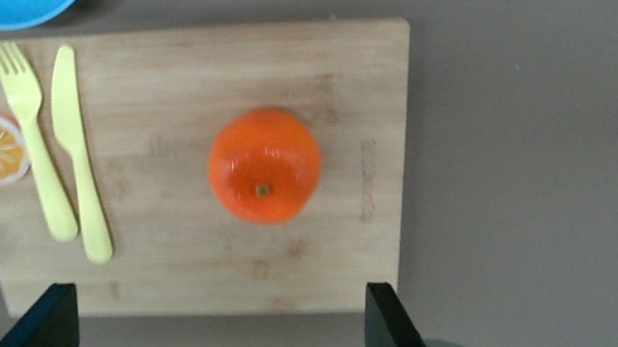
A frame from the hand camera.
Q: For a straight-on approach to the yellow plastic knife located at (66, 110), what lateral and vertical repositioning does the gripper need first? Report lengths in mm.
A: To aim the arm at the yellow plastic knife, jog it 124 millimetres to the left and 45 millimetres up.
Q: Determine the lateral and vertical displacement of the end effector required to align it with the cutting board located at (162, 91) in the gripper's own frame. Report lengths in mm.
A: Aligning the claw with the cutting board located at (162, 91) in the tool frame takes 55 millimetres to the left and 58 millimetres up.
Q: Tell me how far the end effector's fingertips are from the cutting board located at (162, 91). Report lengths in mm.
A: The cutting board lies roughly 203 millimetres from the fingertips.
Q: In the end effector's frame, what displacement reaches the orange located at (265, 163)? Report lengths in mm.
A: Relative to the jaws and in their own frame, the orange located at (265, 163) is 17 millimetres to the right, 16 millimetres up and 140 millimetres forward.
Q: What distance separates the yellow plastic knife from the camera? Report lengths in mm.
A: From the lens, the yellow plastic knife is about 348 millimetres away.
